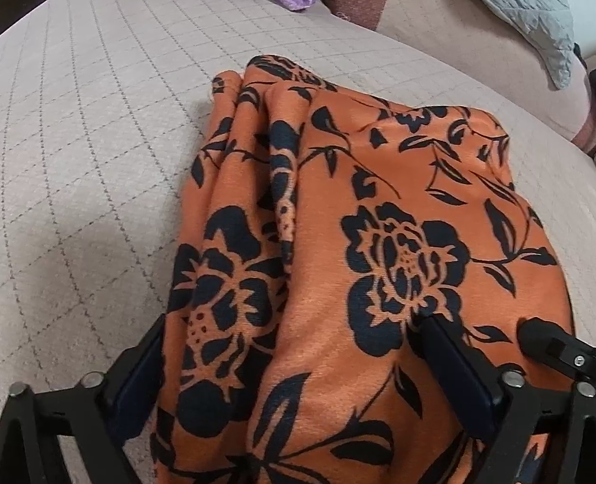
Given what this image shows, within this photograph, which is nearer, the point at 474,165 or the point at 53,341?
the point at 53,341

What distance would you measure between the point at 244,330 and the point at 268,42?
0.292 meters

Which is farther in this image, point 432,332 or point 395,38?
point 395,38

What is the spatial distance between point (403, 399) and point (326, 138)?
4.22 inches

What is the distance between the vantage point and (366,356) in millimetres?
86

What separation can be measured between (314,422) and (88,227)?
0.449ft

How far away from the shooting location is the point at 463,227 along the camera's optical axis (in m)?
0.128

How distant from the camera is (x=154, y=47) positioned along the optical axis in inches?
8.51

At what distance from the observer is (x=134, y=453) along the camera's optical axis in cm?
8.5

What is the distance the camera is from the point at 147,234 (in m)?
0.135

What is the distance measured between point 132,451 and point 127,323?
5.7 cm

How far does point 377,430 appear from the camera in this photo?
76 millimetres

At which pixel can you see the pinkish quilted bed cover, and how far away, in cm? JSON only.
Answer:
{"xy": [56, 151], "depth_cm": 14.1}

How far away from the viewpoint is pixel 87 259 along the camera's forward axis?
0.392ft

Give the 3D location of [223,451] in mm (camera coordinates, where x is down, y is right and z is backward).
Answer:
(61, -21, -69)

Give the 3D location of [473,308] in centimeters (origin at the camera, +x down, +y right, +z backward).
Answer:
(2.8, 7.2, -10.6)

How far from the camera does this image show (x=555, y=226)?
10.22 inches

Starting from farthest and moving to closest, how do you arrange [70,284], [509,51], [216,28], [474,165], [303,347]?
[509,51], [216,28], [474,165], [70,284], [303,347]
